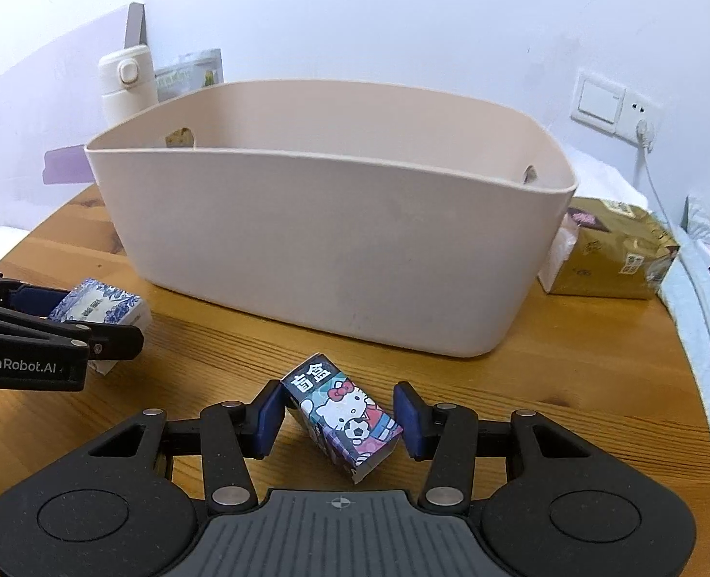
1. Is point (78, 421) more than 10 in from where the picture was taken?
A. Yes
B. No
B
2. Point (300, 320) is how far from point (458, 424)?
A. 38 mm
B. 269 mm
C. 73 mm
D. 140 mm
D
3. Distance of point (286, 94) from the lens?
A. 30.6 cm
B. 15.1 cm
A
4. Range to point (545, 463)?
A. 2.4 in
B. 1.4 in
A
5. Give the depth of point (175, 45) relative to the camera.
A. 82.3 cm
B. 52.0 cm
B
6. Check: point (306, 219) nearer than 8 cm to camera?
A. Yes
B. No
B
